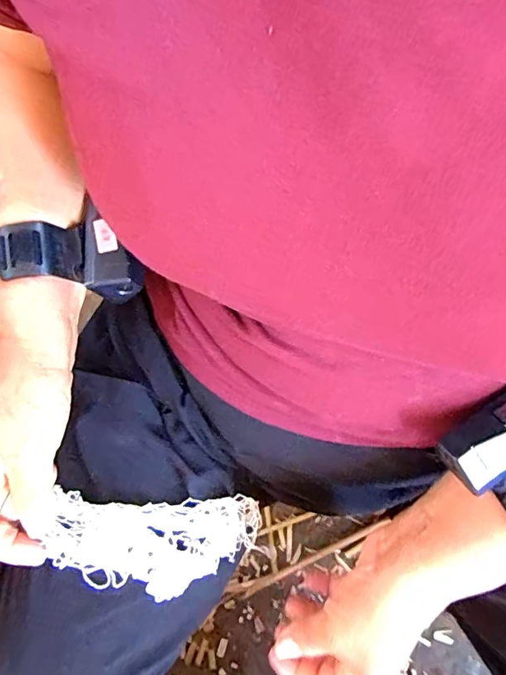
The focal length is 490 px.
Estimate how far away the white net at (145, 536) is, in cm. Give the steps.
Edges: (30, 533), (254, 545)
Physical size: about 16.1 cm
Size in pixels = sqrt((254 - 30)^2 + (545 - 533)^2) = 224 px
Distance from the camera = focal length * physical size / size in pixels = 490 * 16.1 / 224 = 35.2 cm
